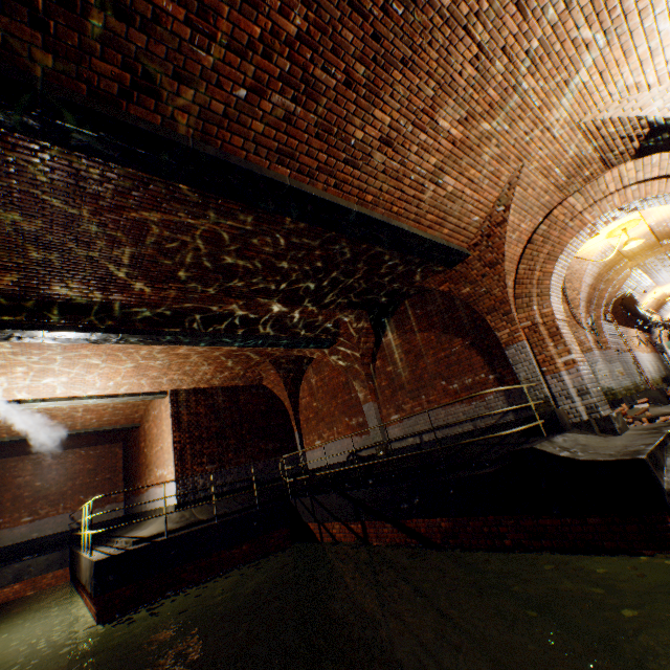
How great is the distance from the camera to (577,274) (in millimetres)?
10383

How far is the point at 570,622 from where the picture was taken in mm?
4891

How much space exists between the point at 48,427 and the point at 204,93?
49.6 ft

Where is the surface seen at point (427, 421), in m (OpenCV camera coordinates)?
(2.63, 2.45, 9.49)

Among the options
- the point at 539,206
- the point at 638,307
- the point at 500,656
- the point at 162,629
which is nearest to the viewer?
the point at 500,656

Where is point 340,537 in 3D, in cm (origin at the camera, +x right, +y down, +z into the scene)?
(15, 529, 875)

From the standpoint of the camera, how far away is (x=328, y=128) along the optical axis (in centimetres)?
420

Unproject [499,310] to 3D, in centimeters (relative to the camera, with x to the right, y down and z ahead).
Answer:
(383, -57, 777)

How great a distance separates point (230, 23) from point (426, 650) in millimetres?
10222

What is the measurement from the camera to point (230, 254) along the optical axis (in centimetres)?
628

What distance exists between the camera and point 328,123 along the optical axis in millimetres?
4141

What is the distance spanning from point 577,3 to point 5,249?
797 centimetres

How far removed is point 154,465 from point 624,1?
1645 centimetres

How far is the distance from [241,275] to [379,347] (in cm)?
551

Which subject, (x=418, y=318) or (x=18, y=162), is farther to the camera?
(x=418, y=318)

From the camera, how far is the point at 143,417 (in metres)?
15.0

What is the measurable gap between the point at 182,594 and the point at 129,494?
11128 mm

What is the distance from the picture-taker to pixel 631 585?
173 inches

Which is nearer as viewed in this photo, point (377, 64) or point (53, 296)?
point (377, 64)

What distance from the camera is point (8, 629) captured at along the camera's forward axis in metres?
12.5

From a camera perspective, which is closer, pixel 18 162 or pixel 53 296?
pixel 18 162

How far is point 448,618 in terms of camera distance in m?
6.35

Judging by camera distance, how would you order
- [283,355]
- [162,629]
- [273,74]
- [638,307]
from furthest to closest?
[638,307], [283,355], [162,629], [273,74]
